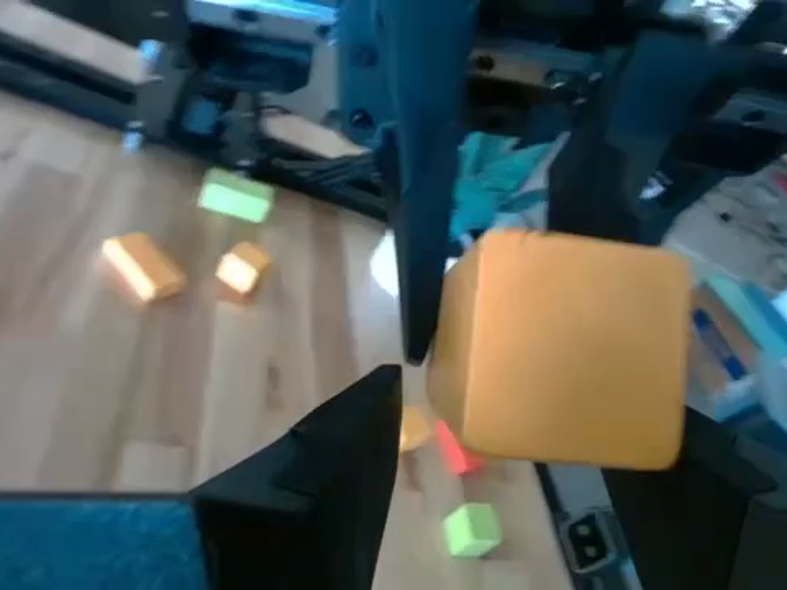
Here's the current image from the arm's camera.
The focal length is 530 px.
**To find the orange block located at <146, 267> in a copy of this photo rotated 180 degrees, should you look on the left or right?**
right

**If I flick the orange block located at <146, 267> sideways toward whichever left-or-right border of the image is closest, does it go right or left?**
left

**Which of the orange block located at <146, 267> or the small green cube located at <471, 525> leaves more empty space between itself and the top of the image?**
the small green cube

